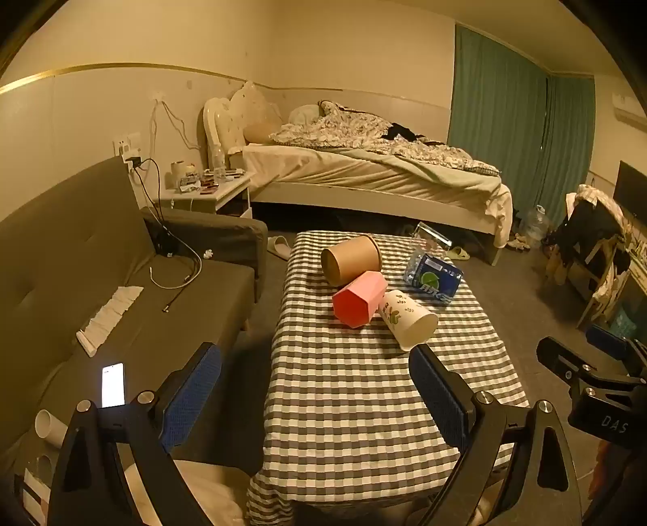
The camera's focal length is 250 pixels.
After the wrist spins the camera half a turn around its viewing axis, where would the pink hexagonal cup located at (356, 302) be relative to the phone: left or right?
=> left
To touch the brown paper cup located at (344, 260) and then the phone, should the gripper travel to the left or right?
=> left
